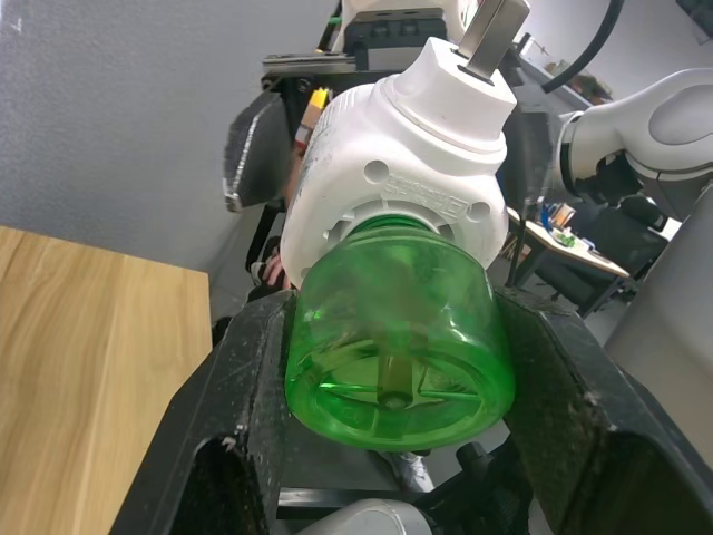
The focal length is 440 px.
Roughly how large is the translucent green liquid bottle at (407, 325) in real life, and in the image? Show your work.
Real span ≈ 4.7 cm
Edge pixels: (390, 449), (422, 225)
Span in pixels = sqrt((422 - 390)^2 + (449 - 225)^2) = 226 px
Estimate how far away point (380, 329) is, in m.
0.074
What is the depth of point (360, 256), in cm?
8.9
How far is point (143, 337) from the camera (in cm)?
41.4
